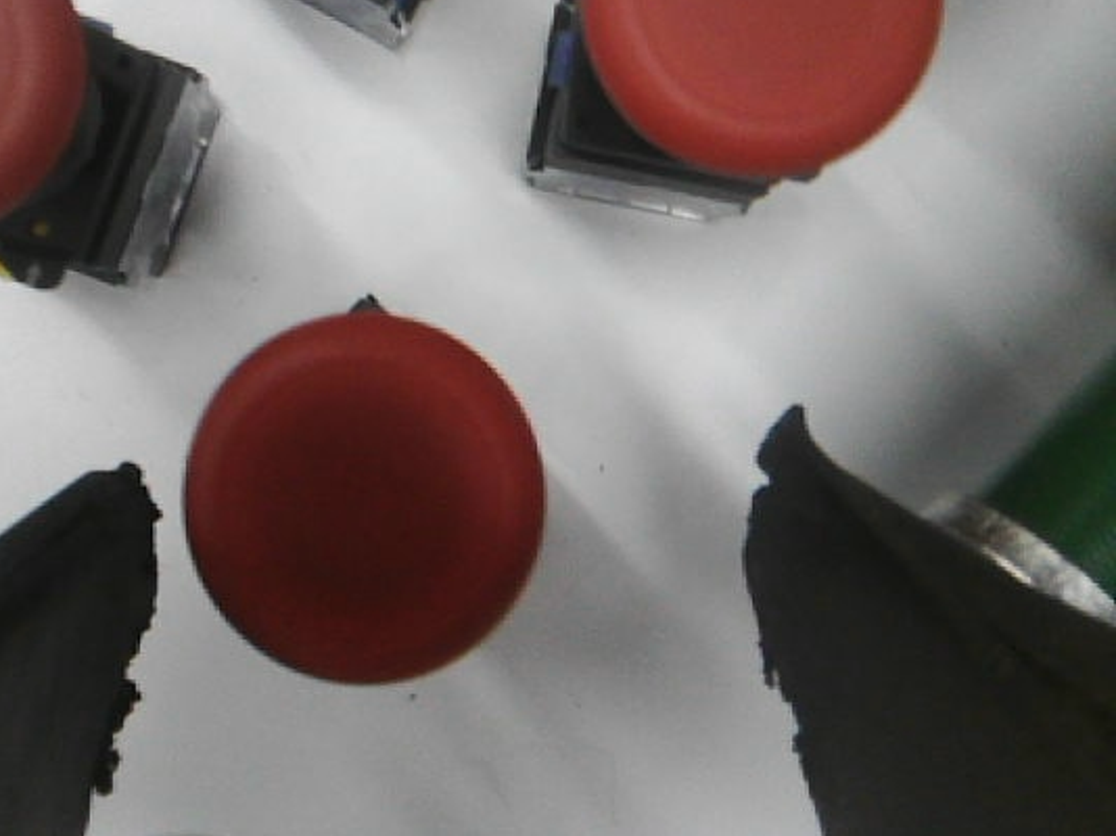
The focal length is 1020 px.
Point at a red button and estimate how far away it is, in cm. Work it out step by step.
Position in the image: (366, 483)
Opposite edges: (364, 314), (364, 682)
Size in pixels = 682 - 314 = 368 px
Real size ≈ 3.8 cm
Depth = focal length * real size / size in pixels = 1020 * 3.8 / 368 = 10.5 cm
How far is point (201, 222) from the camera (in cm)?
18.3
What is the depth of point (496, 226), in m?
0.183
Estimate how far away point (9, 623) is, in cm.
8.7
